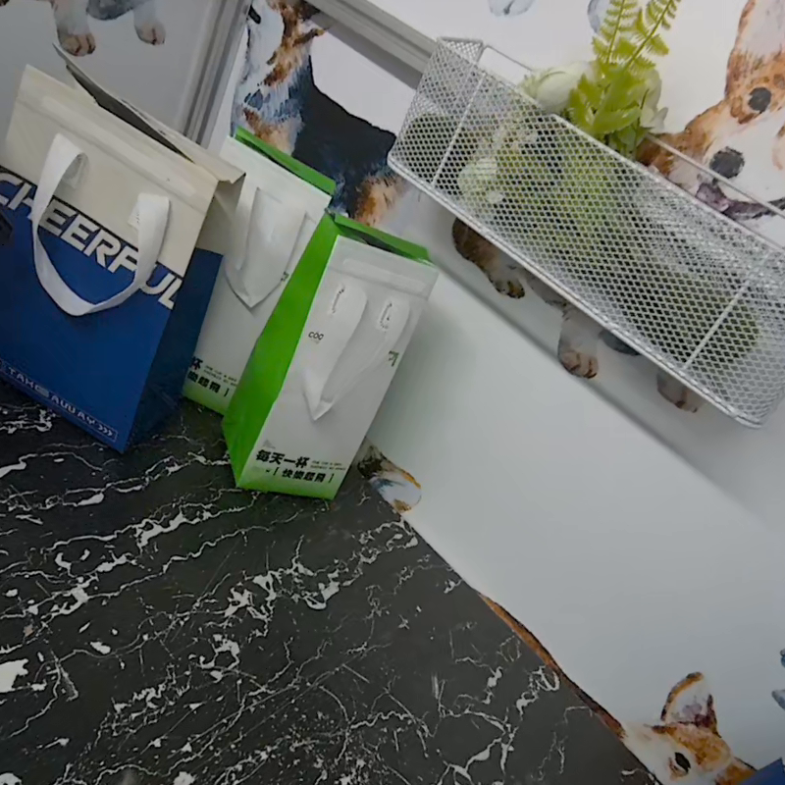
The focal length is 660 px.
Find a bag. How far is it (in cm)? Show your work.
Location: (86, 300)
Edge pixels: (52, 406), (138, 112)
Apparent span = √((138 - 52)² + (406 - 112)²) = 306 px
True span ≈ 26.6 cm
Distance from the camera = focal length · true span / apparent span = 660 · 26.6 / 306 = 57.4 cm
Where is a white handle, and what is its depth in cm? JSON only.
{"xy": [67, 157], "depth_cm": 55.8}
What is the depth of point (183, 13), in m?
0.830
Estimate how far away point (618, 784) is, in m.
0.620
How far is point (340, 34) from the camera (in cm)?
78.5
